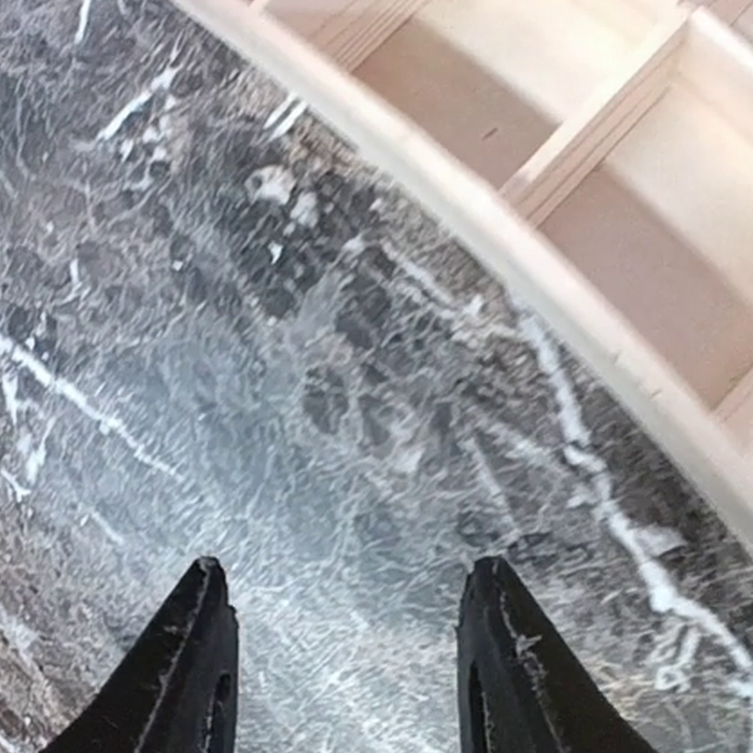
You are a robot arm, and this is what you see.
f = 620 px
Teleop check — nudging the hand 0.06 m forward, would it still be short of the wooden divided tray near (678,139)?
Yes.
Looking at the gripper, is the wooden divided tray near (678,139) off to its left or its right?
right
